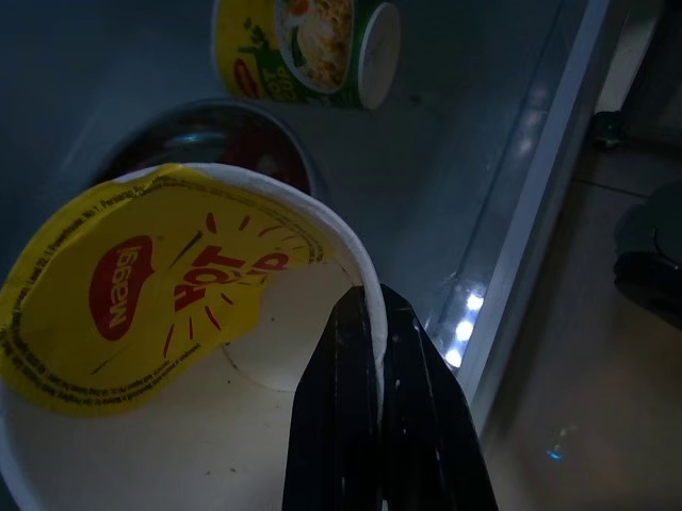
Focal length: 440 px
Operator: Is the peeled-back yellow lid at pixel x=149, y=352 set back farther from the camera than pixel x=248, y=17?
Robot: no
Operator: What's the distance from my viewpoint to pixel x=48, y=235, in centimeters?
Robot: 7.1cm
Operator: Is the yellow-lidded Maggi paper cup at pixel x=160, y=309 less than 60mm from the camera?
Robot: no
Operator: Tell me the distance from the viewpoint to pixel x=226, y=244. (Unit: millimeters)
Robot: 106mm
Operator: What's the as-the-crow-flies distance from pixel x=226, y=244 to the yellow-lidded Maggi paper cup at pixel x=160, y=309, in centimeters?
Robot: 2.4cm
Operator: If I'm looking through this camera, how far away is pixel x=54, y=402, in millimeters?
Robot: 83mm
